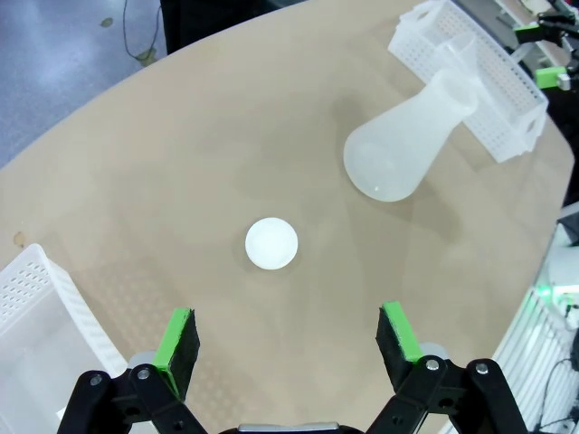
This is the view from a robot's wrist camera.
As seen in the photo, which lies farther from the camera: pixel (236, 370) or pixel (285, 89)?
pixel (285, 89)

As seen in the photo, which lies farther from the camera: pixel (538, 286) or pixel (350, 92)?
pixel (538, 286)

As seen in the photo, which lies farther from the camera: pixel (36, 368) or pixel (477, 308)?
pixel (477, 308)

